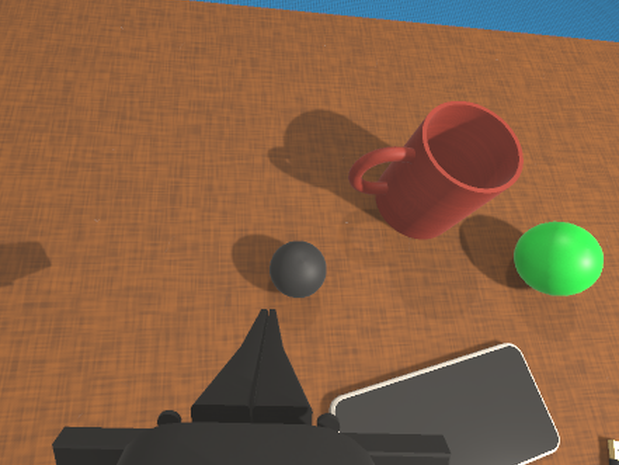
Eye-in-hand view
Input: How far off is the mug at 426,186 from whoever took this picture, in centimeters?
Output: Approximately 27.0 centimeters
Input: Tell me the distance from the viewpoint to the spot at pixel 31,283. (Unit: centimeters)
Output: Approximately 25.7 centimeters
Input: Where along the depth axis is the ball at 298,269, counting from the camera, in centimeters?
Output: Approximately 25.9 centimeters
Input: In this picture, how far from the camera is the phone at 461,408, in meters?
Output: Approximately 0.281 meters
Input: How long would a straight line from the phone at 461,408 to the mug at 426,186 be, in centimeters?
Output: Approximately 15.3 centimeters
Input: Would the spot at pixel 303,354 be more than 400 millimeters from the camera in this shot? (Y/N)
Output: N
